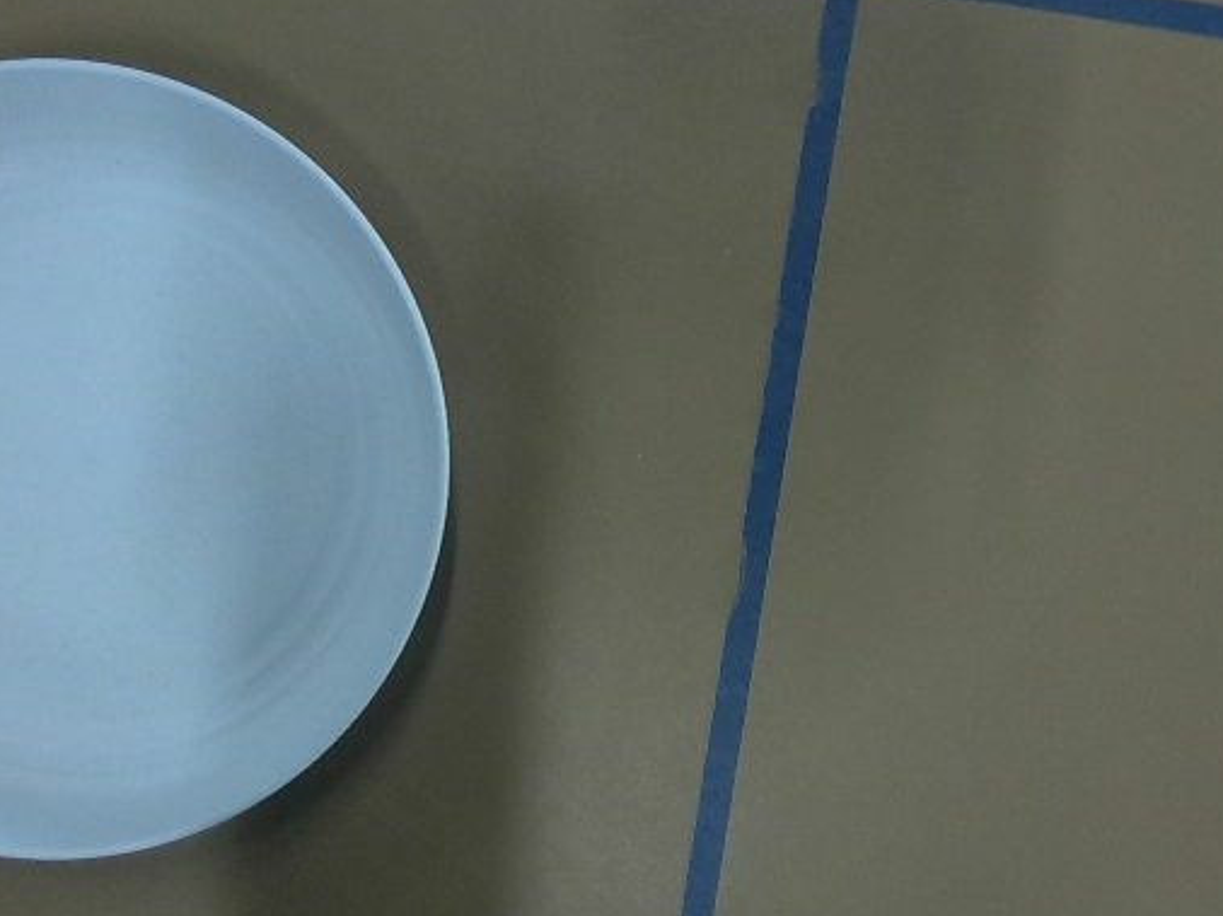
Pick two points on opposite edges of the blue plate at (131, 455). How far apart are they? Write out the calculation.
Real size ≈ 21.9 cm
Opposite edges: (176, 83), (176, 839)
Apparent size = 839 − 83 = 756 px
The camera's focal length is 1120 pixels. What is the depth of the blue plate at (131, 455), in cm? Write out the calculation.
Distance = focal length × real size / apparent size = 1120 × 21.9 / 756 = 32.4 cm
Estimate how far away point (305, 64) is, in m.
0.344
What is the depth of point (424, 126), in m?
0.345
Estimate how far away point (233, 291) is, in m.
0.340
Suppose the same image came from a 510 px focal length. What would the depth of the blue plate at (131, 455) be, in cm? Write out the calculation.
Distance = focal length × real size / apparent size = 510 × 21.9 / 756 = 14.8 cm
